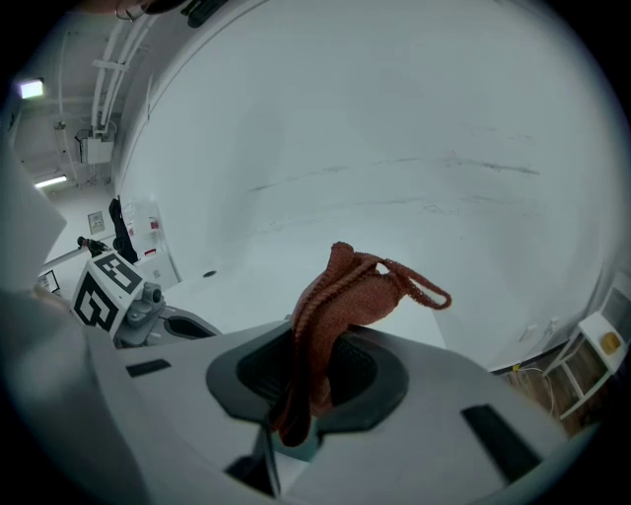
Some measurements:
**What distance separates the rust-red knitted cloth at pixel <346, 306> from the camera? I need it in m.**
Roughly 0.081 metres.

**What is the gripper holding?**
A reddish-brown cloth.

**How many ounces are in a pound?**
There are 16 ounces in a pound.

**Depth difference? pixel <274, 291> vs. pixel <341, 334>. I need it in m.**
Roughly 0.337 metres.

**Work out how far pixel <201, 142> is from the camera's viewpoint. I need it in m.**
Roughly 0.529 metres.

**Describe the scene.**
A wide-angle wrist camera looks past a gripper with a reddish-brown cloth towards a large white wall with dark scuff marks. On the left are a block with black-and-white square markers and a ceiling with pipes and lights. On the right, a white shelf-like piece of furniture stands on a wood-look floor.

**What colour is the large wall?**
The large wall is white.

